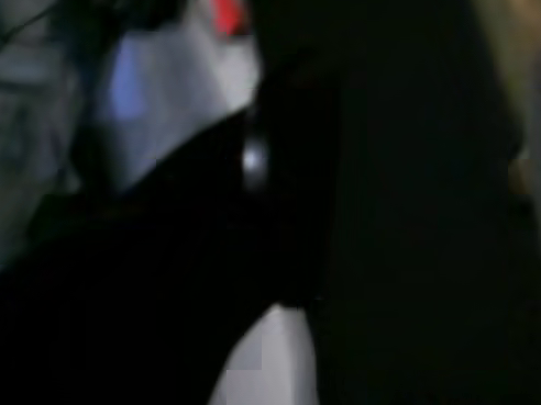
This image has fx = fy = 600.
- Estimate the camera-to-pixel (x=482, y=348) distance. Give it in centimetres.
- 28.9 cm
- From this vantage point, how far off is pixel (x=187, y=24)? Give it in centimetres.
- 56.8 cm
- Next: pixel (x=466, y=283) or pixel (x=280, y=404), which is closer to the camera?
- pixel (x=466, y=283)
